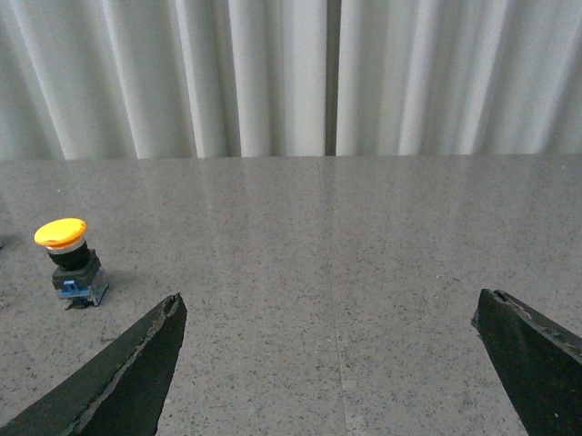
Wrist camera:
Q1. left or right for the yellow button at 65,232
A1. left

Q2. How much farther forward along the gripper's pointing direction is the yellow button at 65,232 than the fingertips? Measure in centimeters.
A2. 17.8 centimeters

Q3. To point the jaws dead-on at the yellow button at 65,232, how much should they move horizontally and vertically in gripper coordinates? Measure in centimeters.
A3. left: 19.6 centimeters, then down: 8.7 centimeters

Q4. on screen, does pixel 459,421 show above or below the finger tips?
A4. below

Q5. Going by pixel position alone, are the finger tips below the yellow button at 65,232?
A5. yes

